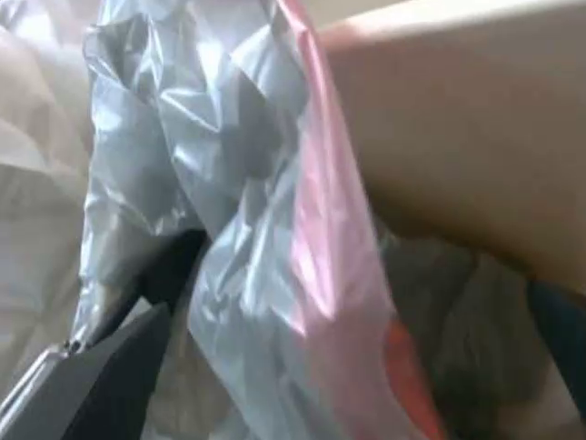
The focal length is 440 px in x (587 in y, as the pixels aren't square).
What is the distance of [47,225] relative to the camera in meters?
0.402

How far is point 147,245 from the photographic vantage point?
0.183 meters

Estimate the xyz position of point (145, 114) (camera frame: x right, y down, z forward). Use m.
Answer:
(-0.051, -0.027, 0.158)

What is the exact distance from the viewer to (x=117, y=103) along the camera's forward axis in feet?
0.531

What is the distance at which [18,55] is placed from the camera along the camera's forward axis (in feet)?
1.282

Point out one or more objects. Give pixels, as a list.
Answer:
- trash can wall [570, 140]

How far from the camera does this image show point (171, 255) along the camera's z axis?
0.621 feet

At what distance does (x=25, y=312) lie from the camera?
1.315 feet

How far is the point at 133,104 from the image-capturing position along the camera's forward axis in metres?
0.159

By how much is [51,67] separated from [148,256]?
37.6 cm

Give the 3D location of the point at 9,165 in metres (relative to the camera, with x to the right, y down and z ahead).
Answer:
(-0.220, -0.031, 0.356)

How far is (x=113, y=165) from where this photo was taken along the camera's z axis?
171mm
